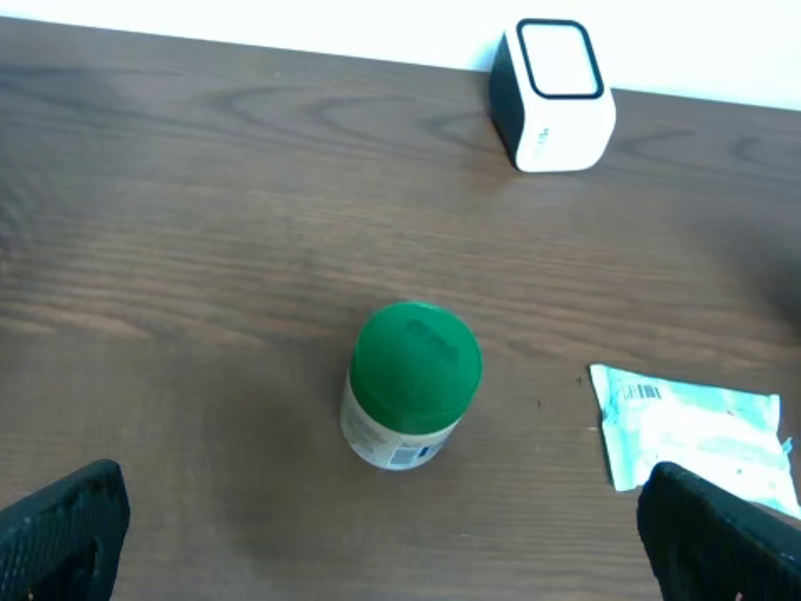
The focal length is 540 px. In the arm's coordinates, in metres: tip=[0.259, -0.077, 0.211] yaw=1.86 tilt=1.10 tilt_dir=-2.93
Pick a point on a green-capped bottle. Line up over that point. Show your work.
Green-capped bottle: at (413, 383)
Spot straight below the gripper: below the image
Offset right in the image ≈ 0.039 m
Offset up in the image ≈ 0.096 m
Image right, in the arm's axes = (cos(yaw), sin(yaw)) = (cos(1.86), sin(1.86)) = (-0.285, 0.958)
Image up, in the arm's axes = (-sin(yaw), cos(yaw)) = (-0.958, -0.285)
Move = offset right × image right + offset up × image up = 0.039 × (-0.285, 0.958) + 0.096 × (-0.958, -0.285) = (-0.103, 0.010) m
New position = tip + move = (0.259, -0.077) + (-0.103, 0.010) = (0.156, -0.067) m
Distance to move = √((-0.103)² + 0.010²) = 0.103 m
Lined up already (within 0.02 m)? 0.103 ≥ 0.02, so no
